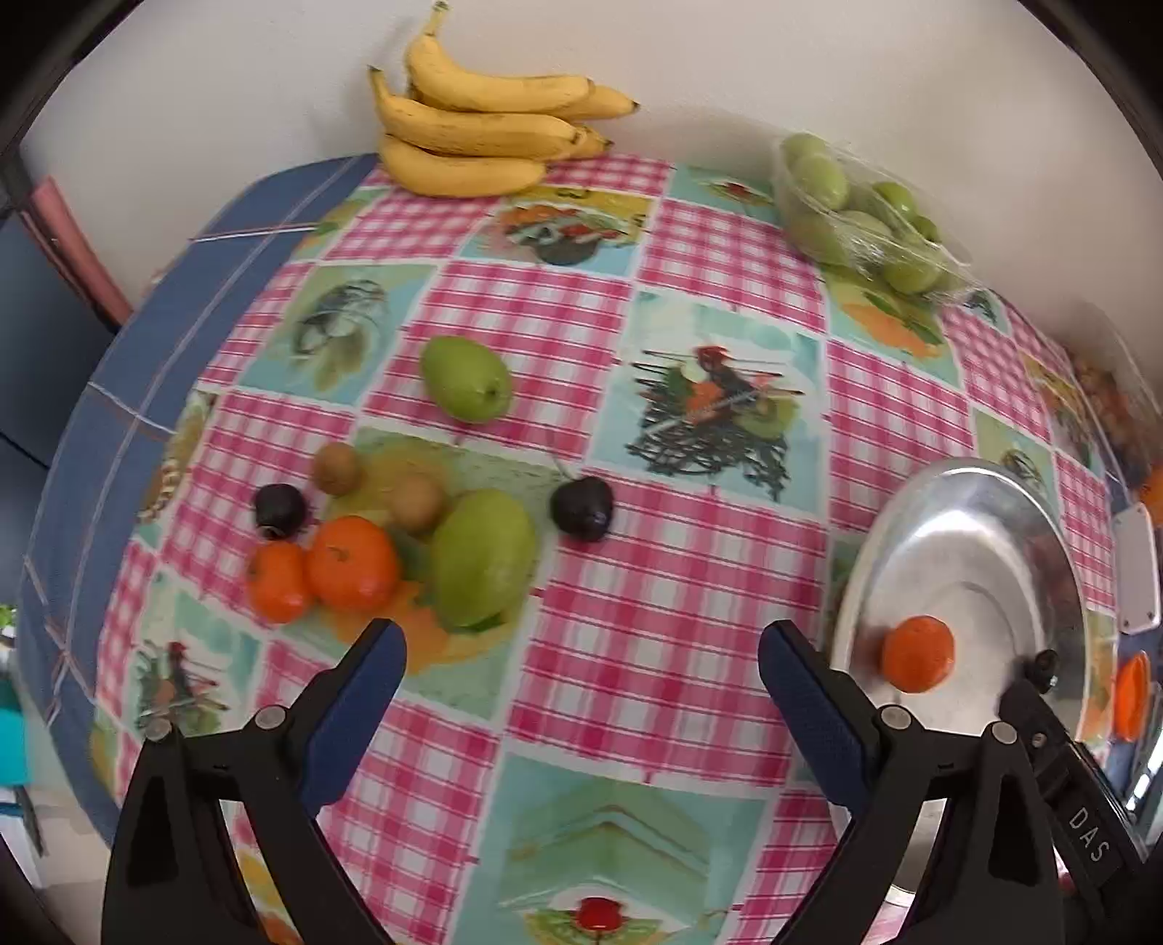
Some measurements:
Input: Cropping away the lower part of the picture bit by bit, which of the large green mango near <480, 556> or the bananas near <487, 131> is the last to remain?
Output: The bananas
Input: Would pushing the bananas near <487, 131> away from the dark plum near <280, 507> send it rightward in this image?
Output: Yes
Input: Poking the bananas near <487, 131> so it drifts toward the dark plum near <280, 507>: right or left side, as the camera sees it?
Output: Right
